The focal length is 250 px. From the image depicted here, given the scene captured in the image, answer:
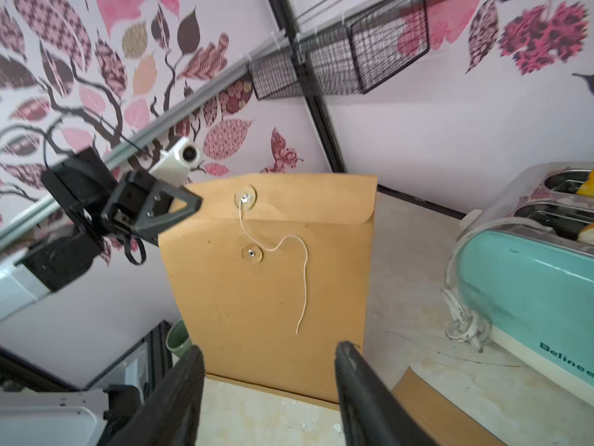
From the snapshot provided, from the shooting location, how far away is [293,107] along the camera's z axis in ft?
2.463

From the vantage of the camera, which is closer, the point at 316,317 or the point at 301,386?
the point at 316,317

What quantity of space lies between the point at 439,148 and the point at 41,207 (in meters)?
0.876

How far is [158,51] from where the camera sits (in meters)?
0.528

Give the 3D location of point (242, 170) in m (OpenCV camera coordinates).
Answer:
(-0.167, -0.148, 0.727)

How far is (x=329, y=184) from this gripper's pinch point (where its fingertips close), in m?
0.150

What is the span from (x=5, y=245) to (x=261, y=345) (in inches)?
24.49

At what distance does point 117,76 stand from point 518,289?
30.34 inches

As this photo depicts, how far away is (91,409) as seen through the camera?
1.228 feet

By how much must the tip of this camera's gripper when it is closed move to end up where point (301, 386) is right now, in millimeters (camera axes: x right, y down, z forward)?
(14, 145, 229)

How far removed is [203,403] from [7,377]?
52.1 centimetres

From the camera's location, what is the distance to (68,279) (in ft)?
0.940

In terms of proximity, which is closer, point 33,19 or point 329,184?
point 329,184

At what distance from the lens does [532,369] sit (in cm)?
38.2

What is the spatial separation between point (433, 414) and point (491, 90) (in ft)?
1.537

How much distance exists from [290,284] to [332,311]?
0.161 ft

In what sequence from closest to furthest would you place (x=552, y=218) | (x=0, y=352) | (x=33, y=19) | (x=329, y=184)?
1. (x=329, y=184)
2. (x=552, y=218)
3. (x=33, y=19)
4. (x=0, y=352)

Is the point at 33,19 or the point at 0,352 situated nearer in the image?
the point at 33,19

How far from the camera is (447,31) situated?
43.3cm

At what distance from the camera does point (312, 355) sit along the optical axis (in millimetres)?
296

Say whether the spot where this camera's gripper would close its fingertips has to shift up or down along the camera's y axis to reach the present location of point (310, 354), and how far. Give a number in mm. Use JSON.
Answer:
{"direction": "down", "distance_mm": 93}

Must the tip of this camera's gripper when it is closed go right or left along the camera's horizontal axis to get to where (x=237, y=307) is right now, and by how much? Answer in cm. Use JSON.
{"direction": "left", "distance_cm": 6.0}

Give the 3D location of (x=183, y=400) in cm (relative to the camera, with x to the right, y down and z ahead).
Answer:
(-3.4, 5.0, 7.3)

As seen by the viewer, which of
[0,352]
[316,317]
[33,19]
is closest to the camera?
[316,317]

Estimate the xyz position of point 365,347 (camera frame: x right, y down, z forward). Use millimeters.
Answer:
(120, 209, 476)

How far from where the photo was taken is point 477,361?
0.408 meters

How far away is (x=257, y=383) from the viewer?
34.4cm
